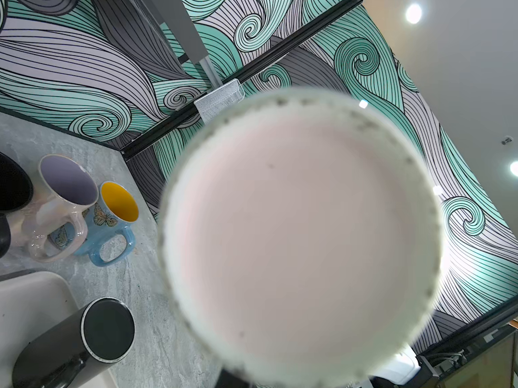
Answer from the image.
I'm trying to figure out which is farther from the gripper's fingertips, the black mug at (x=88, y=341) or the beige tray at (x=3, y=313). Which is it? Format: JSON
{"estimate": "beige tray"}

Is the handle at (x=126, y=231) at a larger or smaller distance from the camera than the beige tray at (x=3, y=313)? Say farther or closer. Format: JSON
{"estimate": "farther"}

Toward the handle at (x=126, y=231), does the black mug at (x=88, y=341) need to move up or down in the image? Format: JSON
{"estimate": "up"}

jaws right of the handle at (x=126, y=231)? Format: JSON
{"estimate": true}

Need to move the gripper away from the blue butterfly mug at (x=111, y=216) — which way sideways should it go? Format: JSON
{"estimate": "right"}

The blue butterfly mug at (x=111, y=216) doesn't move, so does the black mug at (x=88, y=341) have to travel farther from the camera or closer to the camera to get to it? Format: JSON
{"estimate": "farther"}

